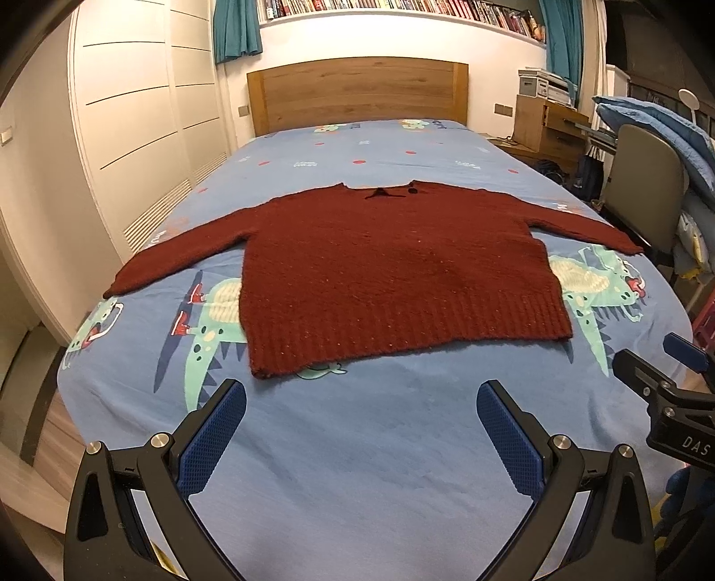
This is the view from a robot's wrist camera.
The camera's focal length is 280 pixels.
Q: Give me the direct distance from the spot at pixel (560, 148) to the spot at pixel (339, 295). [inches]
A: 85.7 inches.
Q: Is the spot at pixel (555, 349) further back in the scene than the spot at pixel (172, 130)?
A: No.
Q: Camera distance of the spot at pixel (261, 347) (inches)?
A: 11.7 inches.
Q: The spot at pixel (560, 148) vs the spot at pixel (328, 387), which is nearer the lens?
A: The spot at pixel (328, 387).
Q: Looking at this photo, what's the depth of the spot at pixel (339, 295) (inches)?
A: 14.2 inches.
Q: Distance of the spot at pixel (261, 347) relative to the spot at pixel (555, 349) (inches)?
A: 14.4 inches.
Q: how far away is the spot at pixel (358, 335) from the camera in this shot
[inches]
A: 12.4 inches.
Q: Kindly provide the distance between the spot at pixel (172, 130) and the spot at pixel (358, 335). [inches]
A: 63.2 inches.
